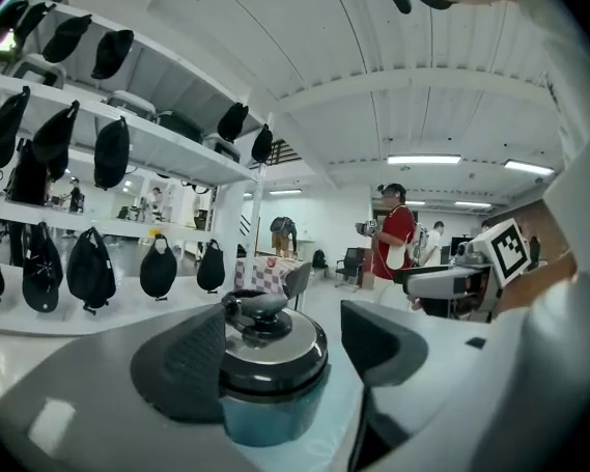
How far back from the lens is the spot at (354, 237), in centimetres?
Approximately 424.7 cm.
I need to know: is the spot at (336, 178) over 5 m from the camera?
No.
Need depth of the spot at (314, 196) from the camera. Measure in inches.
Approximately 186.5 in.
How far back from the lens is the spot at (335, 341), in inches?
Approximately 62.3 in.
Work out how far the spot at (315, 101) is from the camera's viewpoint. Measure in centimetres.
Approximately 154.5 cm.
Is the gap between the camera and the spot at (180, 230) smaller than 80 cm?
Yes.
